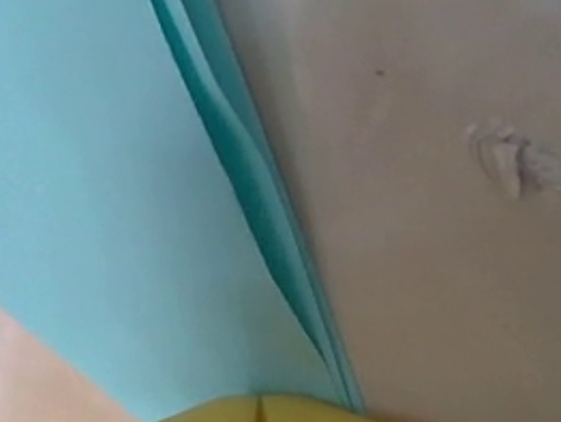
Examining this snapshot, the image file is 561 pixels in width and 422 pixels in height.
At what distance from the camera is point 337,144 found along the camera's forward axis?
77mm

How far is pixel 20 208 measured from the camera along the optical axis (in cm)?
10.3

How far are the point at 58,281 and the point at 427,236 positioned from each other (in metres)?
0.05

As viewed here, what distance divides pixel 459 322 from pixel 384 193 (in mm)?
14

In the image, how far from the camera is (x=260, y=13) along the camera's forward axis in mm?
75

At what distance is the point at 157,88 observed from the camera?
84 millimetres

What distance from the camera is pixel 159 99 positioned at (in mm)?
85

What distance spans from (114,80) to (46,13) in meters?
0.01

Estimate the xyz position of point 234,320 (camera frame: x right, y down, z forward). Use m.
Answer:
(-0.005, 0.011, 0.092)

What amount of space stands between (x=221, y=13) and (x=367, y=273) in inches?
1.10

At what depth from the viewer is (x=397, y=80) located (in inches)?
2.80

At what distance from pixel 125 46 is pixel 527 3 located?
0.132 feet

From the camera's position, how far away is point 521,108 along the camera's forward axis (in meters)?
0.07

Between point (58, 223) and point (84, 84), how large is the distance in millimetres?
19

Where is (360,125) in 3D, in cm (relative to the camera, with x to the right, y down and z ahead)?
(0.7, -0.8, 7.5)

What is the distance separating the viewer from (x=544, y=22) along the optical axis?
63 millimetres

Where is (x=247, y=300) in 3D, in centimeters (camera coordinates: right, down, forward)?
(-0.4, 0.9, 9.0)

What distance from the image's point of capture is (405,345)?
83mm

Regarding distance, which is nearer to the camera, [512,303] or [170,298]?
[512,303]
